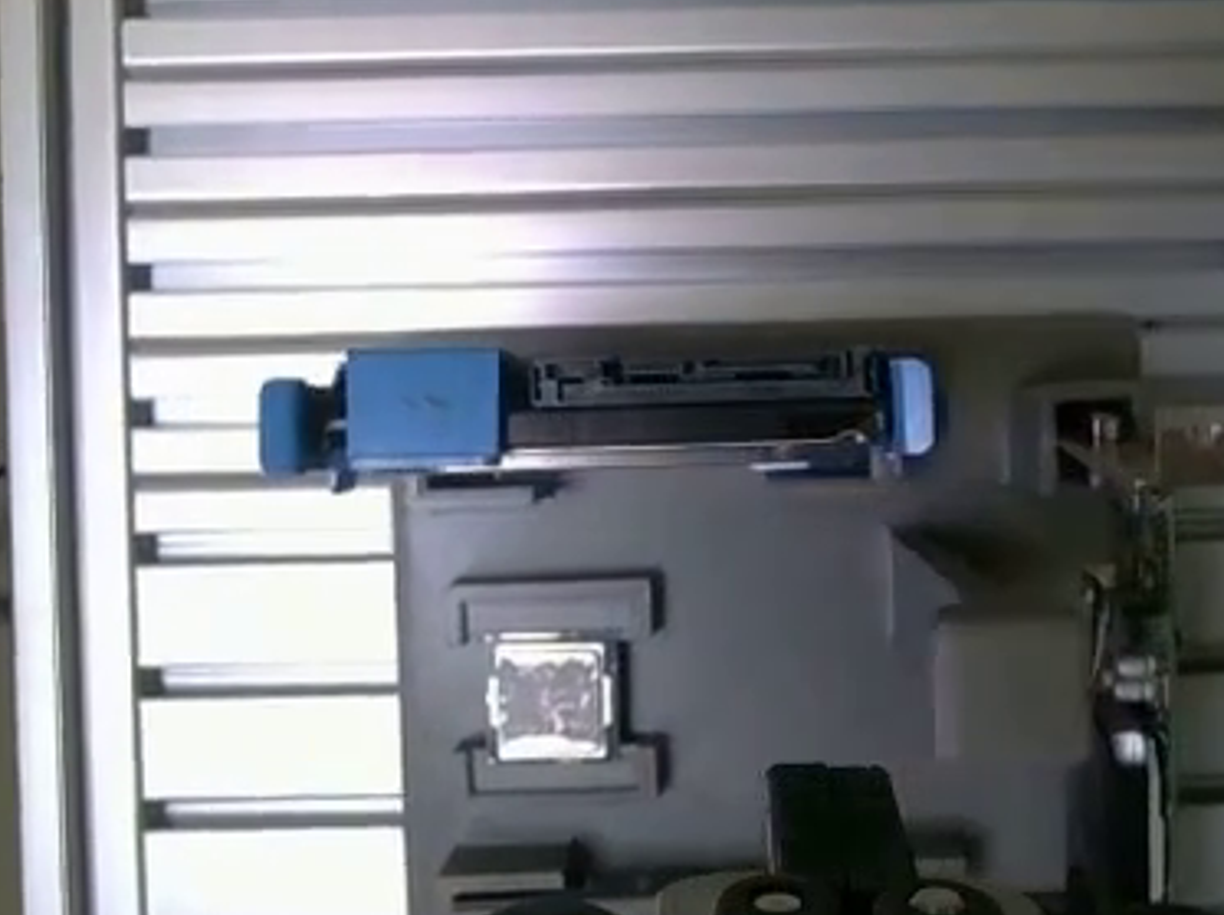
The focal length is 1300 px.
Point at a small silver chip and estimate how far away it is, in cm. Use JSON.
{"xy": [549, 680], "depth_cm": 36.0}
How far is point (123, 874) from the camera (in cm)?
37.9
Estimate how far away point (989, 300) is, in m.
0.378
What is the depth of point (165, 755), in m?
0.379
